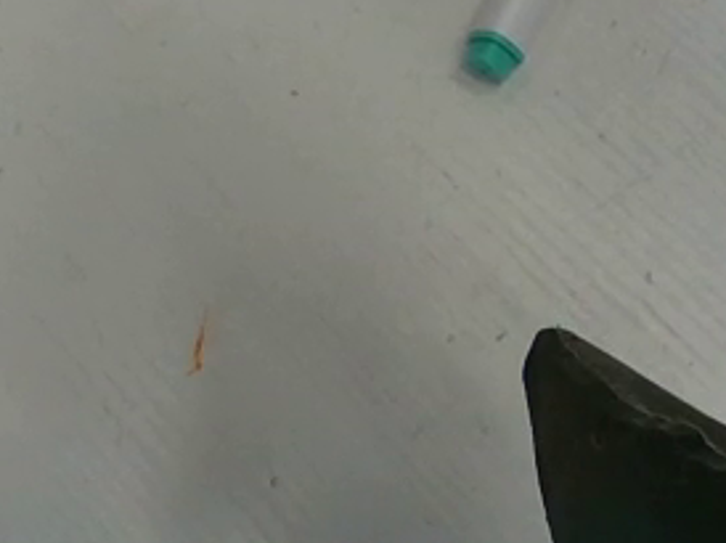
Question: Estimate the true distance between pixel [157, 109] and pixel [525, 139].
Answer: 8.4 cm

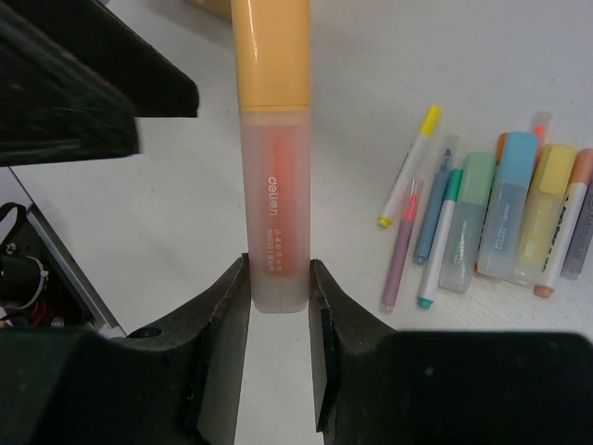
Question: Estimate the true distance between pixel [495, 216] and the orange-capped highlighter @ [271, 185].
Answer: 22.7 cm

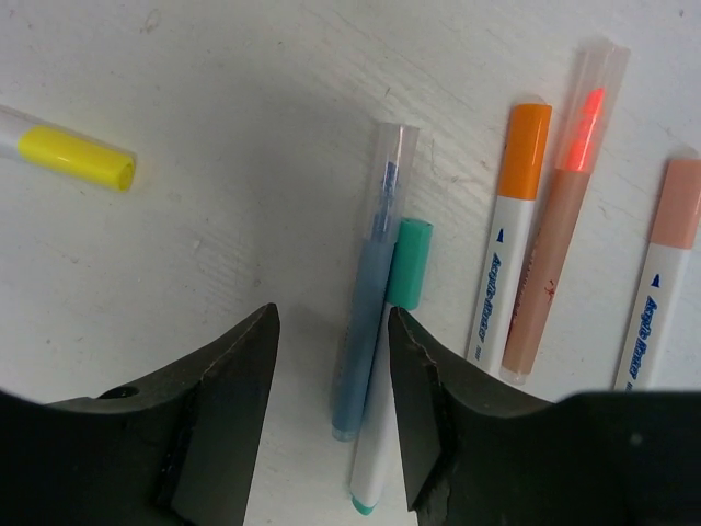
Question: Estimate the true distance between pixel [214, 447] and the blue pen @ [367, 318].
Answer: 8.0 cm

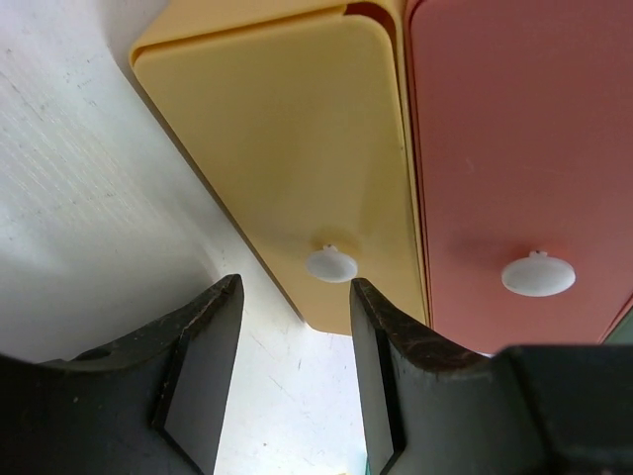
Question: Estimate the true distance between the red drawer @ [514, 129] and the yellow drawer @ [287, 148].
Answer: 6.0 cm

